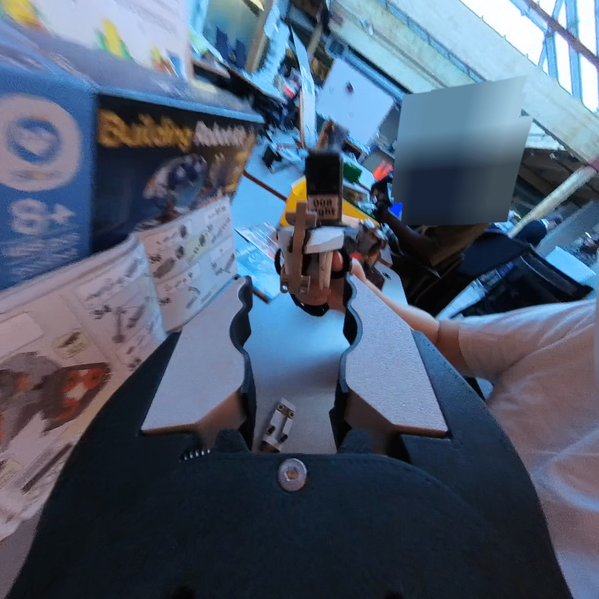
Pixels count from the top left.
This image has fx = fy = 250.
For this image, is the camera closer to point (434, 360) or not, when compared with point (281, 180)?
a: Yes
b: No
a
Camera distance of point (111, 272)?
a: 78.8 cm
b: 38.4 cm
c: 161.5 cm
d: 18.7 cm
d
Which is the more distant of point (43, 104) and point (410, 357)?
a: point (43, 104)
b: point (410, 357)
a
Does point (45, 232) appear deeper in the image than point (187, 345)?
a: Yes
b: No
a
